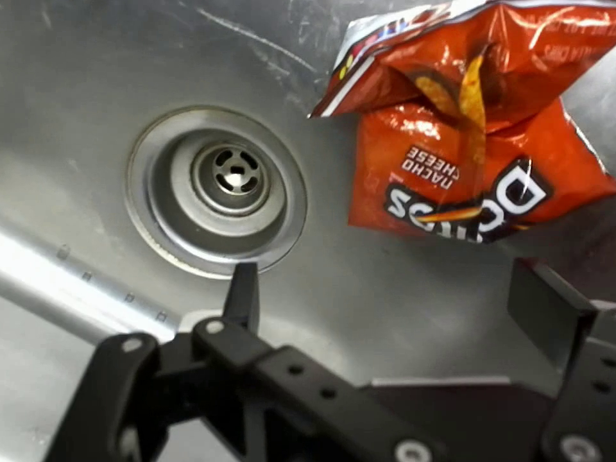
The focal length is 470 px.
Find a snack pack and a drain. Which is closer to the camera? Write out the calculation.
Snack pack: pixel (455, 71), depth ~ 16.8 cm
Drain: pixel (216, 194), depth ~ 33.7 cm
Comparison: 16.8 < 33.7
Closer to the camera: snack pack
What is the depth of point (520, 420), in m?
0.084
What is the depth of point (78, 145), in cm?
28.6
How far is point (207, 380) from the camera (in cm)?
10.8
